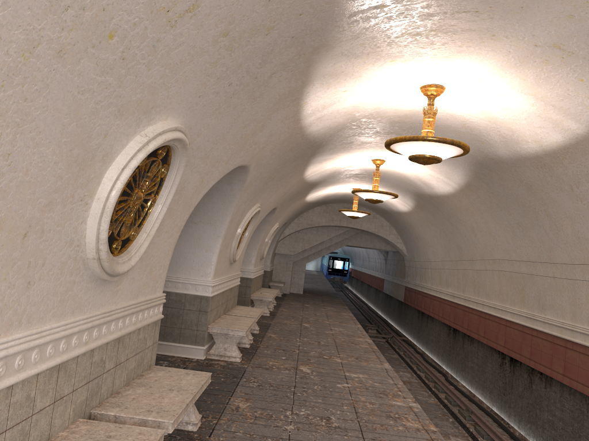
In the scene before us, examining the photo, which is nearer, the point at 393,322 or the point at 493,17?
the point at 493,17

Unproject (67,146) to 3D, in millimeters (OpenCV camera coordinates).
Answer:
(-1135, -372, 2550)

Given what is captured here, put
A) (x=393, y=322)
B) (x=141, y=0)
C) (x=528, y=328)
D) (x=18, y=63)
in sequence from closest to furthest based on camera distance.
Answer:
(x=18, y=63) → (x=141, y=0) → (x=528, y=328) → (x=393, y=322)

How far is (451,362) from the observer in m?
14.0

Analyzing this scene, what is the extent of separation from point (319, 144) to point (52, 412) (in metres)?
6.24

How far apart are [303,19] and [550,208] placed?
5633 mm

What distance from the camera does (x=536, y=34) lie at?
450 centimetres

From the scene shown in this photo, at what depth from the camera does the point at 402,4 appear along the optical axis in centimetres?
407

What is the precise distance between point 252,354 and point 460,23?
624 centimetres

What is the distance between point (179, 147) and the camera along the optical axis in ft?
12.5

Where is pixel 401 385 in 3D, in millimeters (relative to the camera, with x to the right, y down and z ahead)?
(1634, 2510, 7771)

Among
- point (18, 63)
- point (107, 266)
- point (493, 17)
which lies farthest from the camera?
point (493, 17)

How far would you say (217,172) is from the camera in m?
5.53

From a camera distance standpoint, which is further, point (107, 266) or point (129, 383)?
point (129, 383)

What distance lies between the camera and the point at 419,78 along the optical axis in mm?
5936

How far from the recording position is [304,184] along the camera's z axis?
12310 millimetres

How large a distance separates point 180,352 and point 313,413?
2856 mm

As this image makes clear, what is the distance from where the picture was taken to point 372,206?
19253 millimetres

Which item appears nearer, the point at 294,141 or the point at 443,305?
the point at 294,141

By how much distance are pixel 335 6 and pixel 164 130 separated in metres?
1.57

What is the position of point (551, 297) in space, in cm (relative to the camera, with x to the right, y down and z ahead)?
(428, 128, 851)

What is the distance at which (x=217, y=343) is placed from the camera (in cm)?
808

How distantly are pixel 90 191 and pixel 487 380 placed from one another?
1057cm
